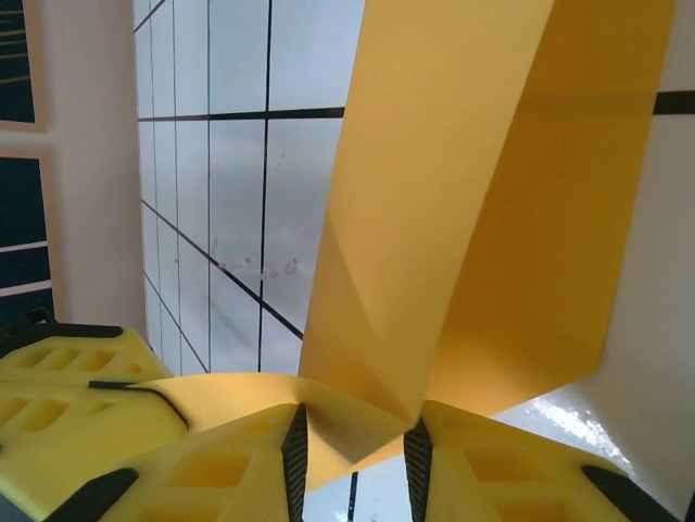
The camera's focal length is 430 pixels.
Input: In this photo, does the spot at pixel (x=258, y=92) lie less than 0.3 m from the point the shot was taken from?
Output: Yep
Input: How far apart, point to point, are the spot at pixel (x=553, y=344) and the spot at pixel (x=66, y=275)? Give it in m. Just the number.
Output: 0.644
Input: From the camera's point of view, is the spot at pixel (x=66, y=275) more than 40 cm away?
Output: Yep
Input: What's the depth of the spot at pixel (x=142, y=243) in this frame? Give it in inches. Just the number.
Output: 23.1
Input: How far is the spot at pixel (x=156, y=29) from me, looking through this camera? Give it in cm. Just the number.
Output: 40.9
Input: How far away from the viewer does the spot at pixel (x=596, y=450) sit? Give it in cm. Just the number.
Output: 9.1
